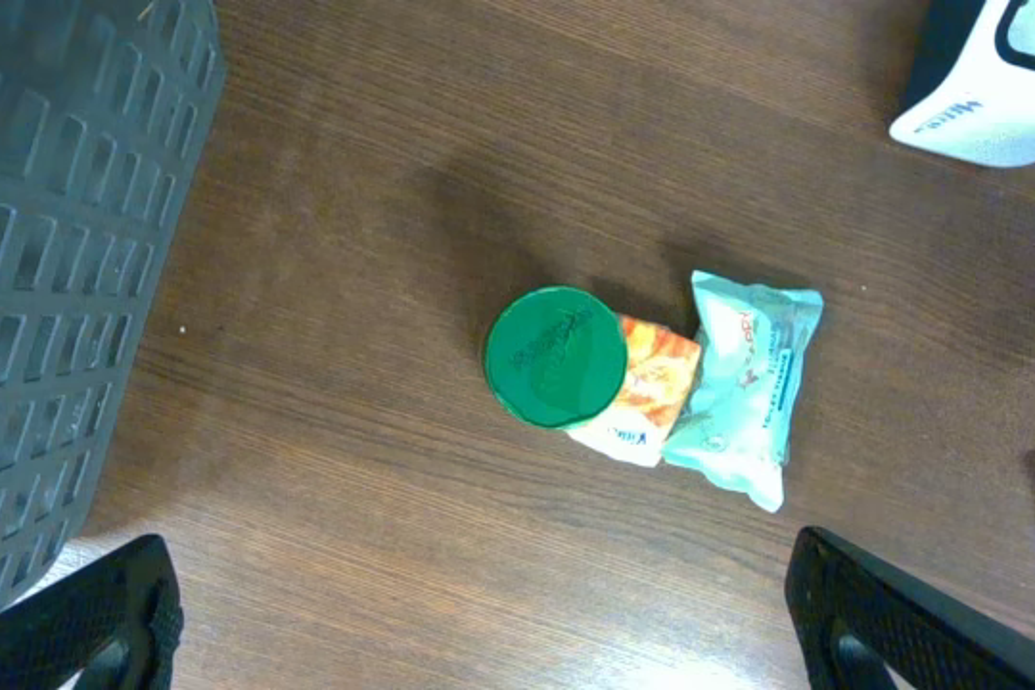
Is the green-lidded jar small enough across to fit a 11 centimetres opening? True or false?
true

Is the green-lidded jar or the orange packet the nearer one?
green-lidded jar

